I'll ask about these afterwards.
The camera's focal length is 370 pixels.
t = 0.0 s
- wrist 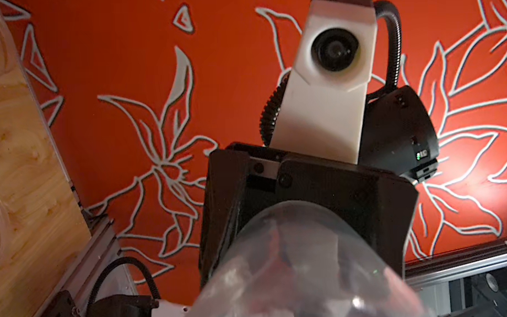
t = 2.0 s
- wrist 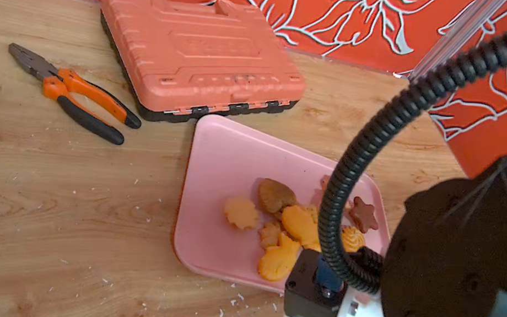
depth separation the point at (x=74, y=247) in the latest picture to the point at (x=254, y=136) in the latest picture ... 187 mm
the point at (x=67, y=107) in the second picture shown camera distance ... 421 mm
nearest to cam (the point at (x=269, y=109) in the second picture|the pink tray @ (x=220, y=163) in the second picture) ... The pink tray @ (x=220, y=163) in the second picture
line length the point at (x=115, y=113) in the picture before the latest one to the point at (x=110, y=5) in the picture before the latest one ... 172 mm
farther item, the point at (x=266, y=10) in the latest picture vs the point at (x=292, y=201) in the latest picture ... The point at (x=266, y=10) in the latest picture
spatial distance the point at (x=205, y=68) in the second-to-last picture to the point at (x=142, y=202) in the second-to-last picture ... 277 mm
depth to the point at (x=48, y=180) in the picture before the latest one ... 572 mm
